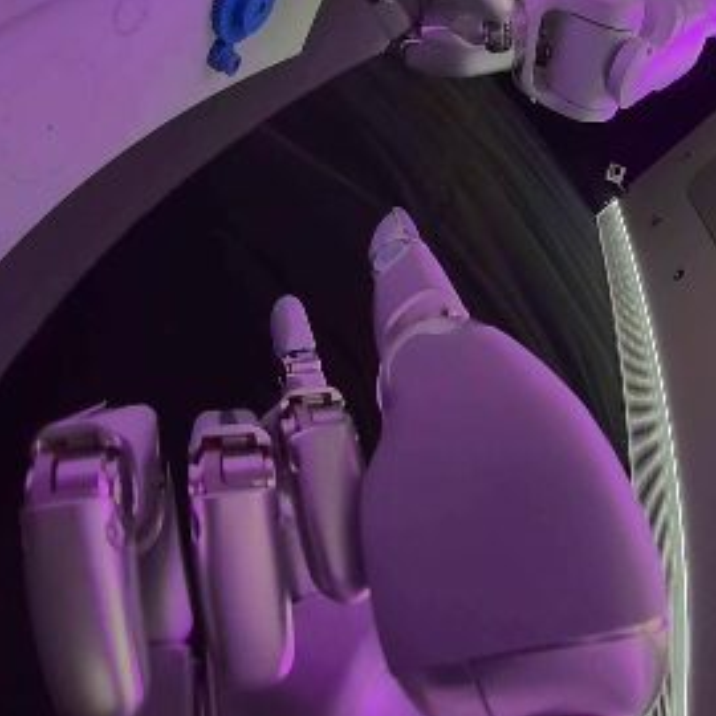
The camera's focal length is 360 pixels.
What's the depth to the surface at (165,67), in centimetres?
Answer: That's 19.8 centimetres.
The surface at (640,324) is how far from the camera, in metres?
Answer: It's 1.673 metres away.
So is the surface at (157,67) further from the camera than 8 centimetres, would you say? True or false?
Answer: True.
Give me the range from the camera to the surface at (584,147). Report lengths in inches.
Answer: 88.8 inches from the camera.
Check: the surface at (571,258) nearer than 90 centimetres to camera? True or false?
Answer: False.
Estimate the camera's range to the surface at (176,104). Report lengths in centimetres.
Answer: Around 23.7 centimetres.
